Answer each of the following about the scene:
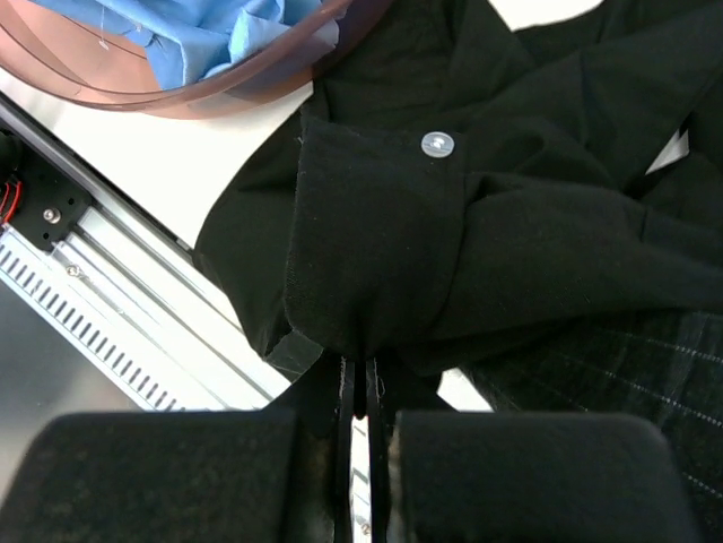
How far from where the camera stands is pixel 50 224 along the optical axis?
0.407 metres

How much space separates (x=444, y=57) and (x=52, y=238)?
38.7 cm

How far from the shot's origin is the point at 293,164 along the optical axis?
0.354 meters

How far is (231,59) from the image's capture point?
1.013 feet

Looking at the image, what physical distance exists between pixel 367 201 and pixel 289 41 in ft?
0.704

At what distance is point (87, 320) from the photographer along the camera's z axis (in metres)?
0.408

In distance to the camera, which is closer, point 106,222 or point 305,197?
point 305,197

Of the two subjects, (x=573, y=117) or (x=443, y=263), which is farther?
(x=573, y=117)

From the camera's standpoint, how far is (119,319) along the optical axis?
0.404m

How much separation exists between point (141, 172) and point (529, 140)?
340 millimetres

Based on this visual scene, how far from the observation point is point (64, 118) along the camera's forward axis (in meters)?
0.424

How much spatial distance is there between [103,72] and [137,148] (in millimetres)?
84

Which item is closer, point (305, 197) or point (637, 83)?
point (305, 197)

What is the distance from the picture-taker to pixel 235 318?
392 mm

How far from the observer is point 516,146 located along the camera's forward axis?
313 mm

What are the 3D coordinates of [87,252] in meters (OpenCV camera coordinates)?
(-0.262, -0.022, 0.412)

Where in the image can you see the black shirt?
(384,238)

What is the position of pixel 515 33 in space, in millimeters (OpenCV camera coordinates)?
(127, -206, 372)
